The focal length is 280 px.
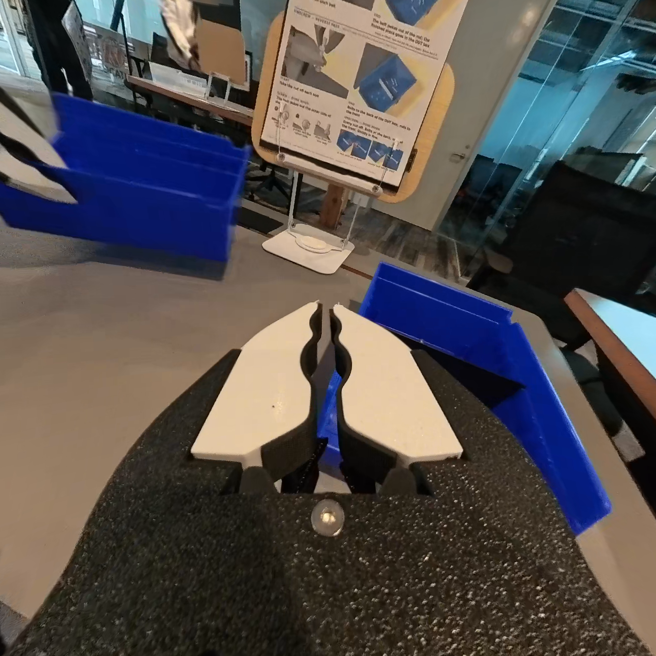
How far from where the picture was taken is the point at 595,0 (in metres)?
2.683

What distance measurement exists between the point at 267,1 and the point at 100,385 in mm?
4895

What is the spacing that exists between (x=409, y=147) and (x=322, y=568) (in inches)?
24.58

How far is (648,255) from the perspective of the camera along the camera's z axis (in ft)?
3.072

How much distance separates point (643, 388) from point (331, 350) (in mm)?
449

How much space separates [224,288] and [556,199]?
3.916ft

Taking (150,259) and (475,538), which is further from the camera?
(150,259)

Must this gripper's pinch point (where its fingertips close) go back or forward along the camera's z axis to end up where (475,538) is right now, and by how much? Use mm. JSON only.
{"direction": "back", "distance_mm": 97}

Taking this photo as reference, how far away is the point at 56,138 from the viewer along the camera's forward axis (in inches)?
16.59

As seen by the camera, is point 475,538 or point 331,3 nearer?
point 475,538

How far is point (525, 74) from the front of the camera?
2824 millimetres

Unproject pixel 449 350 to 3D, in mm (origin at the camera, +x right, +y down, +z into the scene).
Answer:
(206, 37, 467)

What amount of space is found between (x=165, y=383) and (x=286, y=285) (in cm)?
26.7

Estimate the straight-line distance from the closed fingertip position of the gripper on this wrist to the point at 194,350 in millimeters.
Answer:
251

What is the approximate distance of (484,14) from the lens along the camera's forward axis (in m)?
2.605

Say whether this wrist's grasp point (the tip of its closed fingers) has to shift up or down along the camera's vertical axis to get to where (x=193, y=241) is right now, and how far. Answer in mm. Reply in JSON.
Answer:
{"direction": "up", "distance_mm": 111}

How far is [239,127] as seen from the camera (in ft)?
5.819

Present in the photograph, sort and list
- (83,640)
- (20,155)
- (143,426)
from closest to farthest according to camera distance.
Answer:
(83,640)
(143,426)
(20,155)

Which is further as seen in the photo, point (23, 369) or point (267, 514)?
point (23, 369)

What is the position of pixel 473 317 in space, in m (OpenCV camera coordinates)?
(0.226, -0.016, 0.428)

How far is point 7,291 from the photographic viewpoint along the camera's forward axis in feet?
1.069

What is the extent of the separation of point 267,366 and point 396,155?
57.0 centimetres

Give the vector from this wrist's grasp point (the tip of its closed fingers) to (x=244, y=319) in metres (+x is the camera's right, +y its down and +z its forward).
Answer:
(-0.120, -0.003, 0.255)

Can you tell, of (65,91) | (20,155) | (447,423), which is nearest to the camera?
(447,423)

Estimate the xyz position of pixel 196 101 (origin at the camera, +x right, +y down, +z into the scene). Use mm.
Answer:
(-800, -1382, 1681)

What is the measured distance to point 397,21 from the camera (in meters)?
0.458

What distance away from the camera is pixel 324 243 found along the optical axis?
661 millimetres
